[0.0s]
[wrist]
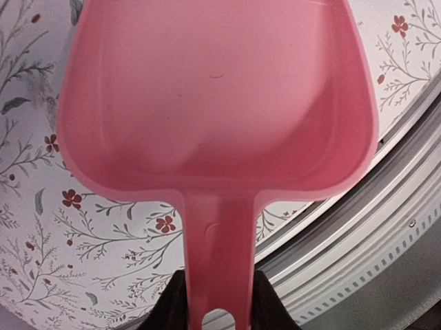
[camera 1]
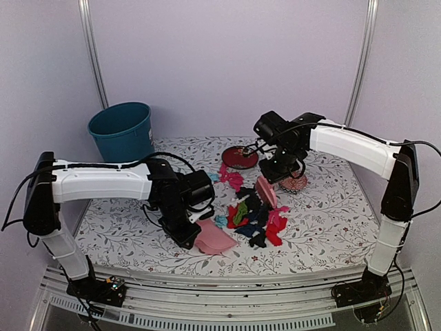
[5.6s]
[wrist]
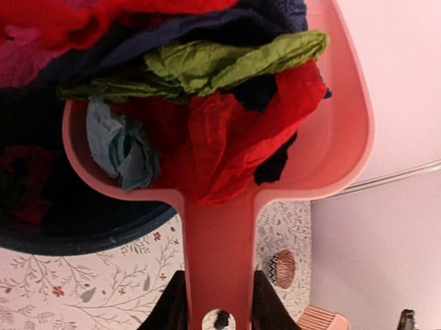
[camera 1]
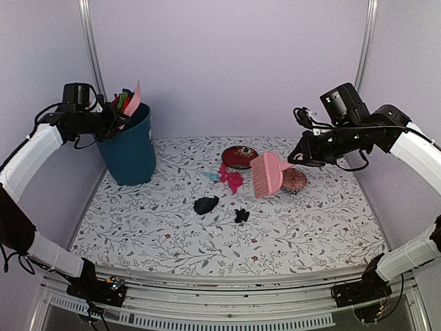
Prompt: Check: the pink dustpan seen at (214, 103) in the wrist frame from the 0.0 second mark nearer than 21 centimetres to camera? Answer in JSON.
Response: {"value": true}

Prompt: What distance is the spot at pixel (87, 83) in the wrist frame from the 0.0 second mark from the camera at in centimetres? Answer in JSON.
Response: {"value_cm": 9.6}

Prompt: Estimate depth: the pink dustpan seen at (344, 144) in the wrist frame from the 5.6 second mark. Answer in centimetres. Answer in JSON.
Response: {"value_cm": 9.9}

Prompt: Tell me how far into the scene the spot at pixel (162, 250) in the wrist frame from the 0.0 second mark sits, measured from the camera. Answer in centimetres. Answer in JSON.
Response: {"value_cm": 18.0}

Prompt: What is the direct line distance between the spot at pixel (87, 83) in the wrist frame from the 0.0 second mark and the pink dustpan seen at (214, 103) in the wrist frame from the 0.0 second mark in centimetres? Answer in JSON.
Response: {"value_cm": 6.3}

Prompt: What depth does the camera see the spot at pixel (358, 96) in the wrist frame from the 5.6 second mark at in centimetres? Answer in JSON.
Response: {"value_cm": 9.3}

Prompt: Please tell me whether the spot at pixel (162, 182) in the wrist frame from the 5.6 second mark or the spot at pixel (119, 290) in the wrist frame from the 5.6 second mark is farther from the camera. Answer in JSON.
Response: {"value": "spot at pixel (119, 290) in the wrist frame from the 5.6 second mark"}

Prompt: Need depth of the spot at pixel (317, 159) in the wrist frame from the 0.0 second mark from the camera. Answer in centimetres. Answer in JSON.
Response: {"value_cm": 10.9}

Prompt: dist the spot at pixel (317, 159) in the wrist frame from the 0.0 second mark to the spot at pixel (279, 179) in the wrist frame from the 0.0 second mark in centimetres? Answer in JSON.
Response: {"value_cm": 2.2}

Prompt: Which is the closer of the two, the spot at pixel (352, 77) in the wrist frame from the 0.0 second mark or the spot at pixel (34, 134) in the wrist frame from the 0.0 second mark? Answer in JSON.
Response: {"value": "spot at pixel (352, 77) in the wrist frame from the 0.0 second mark"}

